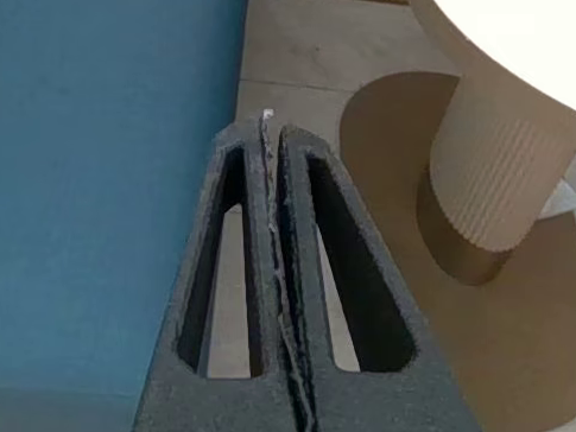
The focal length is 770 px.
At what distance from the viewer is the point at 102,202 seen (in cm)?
57.7

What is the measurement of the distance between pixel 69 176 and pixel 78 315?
0.414ft

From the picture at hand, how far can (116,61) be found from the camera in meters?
0.682

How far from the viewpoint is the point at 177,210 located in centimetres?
58.5

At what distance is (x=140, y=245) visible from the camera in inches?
21.99

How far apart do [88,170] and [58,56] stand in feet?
0.481

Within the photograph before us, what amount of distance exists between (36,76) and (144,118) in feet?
0.364

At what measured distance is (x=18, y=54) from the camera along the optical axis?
0.676 m

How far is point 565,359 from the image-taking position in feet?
3.496

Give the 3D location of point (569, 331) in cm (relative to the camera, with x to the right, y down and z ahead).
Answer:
(37.2, 15.4, 109.2)

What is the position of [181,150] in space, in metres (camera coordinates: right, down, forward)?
(-0.088, -0.053, 0.621)

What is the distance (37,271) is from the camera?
53.4 cm

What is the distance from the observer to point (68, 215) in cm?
56.7

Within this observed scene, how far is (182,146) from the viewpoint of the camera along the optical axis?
24.61 inches

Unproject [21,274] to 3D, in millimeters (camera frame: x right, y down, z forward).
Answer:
(-188, 42, 531)

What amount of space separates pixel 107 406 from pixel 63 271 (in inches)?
4.01

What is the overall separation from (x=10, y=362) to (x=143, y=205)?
153 mm
